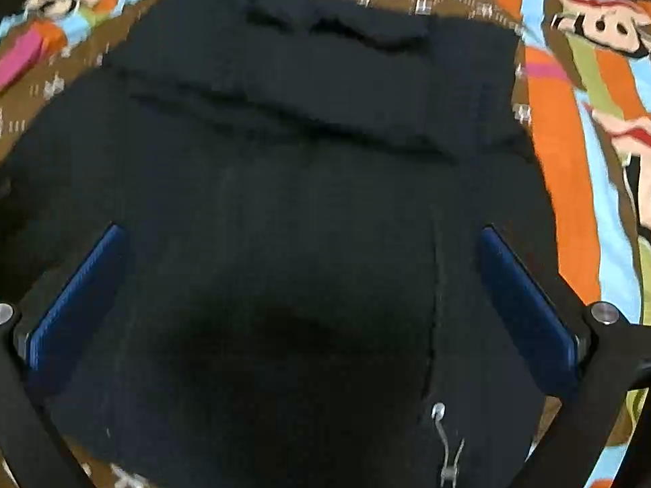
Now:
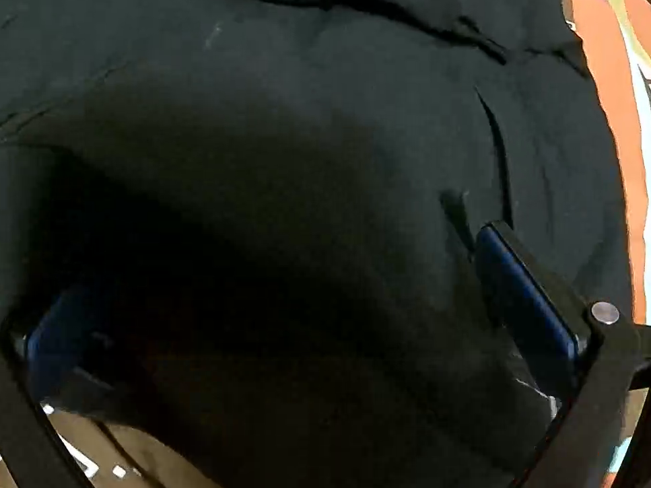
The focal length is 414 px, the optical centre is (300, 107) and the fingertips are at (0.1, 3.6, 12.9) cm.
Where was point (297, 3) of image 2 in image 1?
[289, 141]
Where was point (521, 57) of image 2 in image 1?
[473, 156]
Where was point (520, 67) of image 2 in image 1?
[472, 165]
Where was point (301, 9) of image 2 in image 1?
[294, 146]
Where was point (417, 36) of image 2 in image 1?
[385, 158]
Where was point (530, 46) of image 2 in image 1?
[481, 145]
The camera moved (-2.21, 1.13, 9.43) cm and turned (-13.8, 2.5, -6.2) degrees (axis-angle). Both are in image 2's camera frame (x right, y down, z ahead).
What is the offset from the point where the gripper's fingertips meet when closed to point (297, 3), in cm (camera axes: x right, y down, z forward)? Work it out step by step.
Same point in image 1: (289, 141)
Lens distortion: too large to triangulate
Depth: about 29.4 cm
Right of the camera: about -0.3 cm
Down from the camera: about -7.6 cm
Offset = (right, down, depth) - fingertips = (-0.3, -7.6, 29.4) - (0.1, 3.6, 12.9) = (-0.4, -11.2, 16.5) cm
Between the fingers? no
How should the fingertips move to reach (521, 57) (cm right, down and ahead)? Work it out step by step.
Same point in image 1: (473, 156)
Lens distortion: too large to triangulate
Depth: about 27.1 cm
Right of the camera: about 16.2 cm
Down from the camera: about -3.7 cm
Offset = (right, down, depth) - fingertips = (16.2, -3.7, 27.1) - (0.1, 3.6, 12.9) = (16.1, -7.3, 14.2) cm
Between the fingers? no
